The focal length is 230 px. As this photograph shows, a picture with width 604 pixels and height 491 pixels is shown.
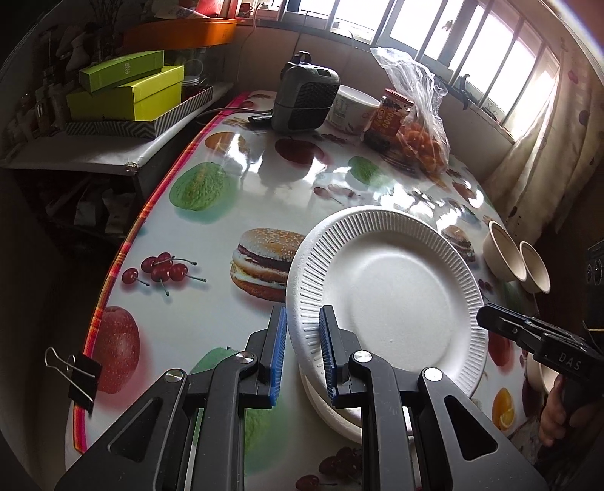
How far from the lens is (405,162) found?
0.45 meters

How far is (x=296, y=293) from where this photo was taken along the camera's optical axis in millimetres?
128

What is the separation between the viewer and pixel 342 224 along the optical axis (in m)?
0.17

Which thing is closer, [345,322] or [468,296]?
[345,322]

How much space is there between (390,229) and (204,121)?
49.6cm

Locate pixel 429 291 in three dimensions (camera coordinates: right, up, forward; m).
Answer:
(0.104, -0.030, 0.167)

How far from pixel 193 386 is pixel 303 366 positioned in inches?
2.40

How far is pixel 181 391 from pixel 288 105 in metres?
0.39

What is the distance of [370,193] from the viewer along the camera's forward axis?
1.100ft

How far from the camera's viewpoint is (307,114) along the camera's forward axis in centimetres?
35.2

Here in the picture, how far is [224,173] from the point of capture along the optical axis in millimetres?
282

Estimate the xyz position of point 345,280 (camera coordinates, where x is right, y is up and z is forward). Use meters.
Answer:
(0.031, -0.018, 0.154)

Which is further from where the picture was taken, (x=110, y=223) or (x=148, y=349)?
(x=110, y=223)

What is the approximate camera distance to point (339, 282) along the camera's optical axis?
0.15 m

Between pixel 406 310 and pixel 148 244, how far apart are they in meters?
0.24

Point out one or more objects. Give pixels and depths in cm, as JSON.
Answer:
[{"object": "small heater", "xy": [304, 99], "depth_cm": 31.6}, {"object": "jar", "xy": [389, 119], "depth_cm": 38.1}, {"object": "tub", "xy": [353, 109], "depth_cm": 40.5}]

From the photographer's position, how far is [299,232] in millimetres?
257

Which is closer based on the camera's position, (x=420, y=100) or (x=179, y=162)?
(x=179, y=162)
